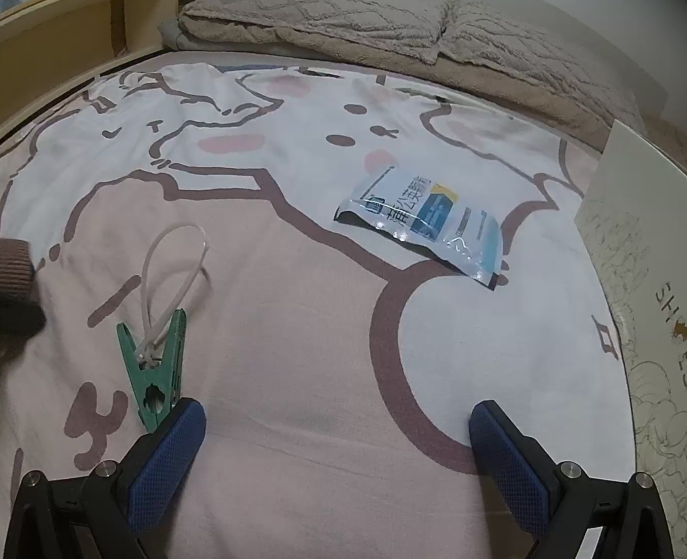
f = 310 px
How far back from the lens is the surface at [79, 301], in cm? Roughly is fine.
Around 11cm.
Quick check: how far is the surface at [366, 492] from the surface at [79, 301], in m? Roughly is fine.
roughly 0.15m
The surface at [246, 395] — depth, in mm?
That's 98mm.
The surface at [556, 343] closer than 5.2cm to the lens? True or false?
False
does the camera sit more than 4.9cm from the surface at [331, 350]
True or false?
True
